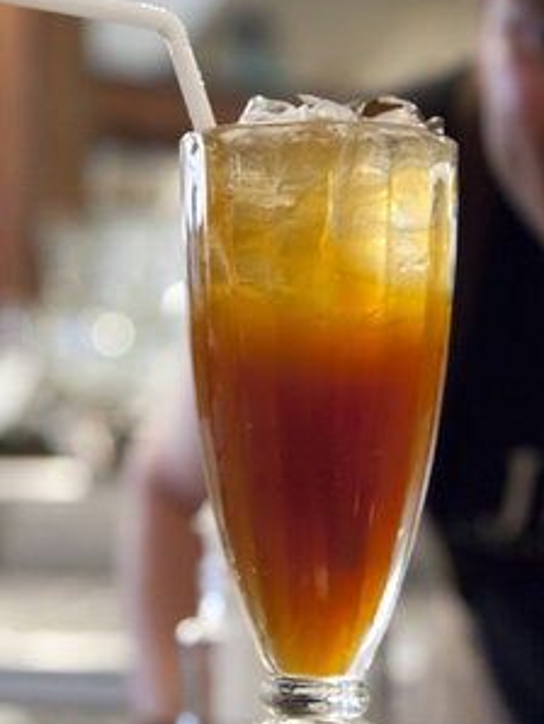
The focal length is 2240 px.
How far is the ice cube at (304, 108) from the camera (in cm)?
92.5
